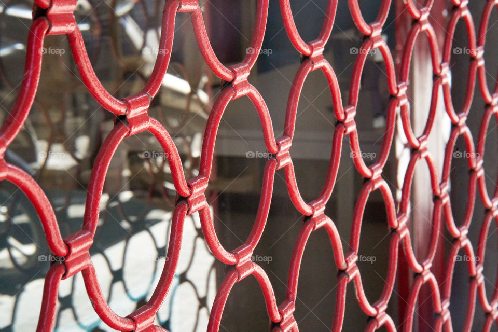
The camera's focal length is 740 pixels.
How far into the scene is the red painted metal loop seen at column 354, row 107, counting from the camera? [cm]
60.7cm

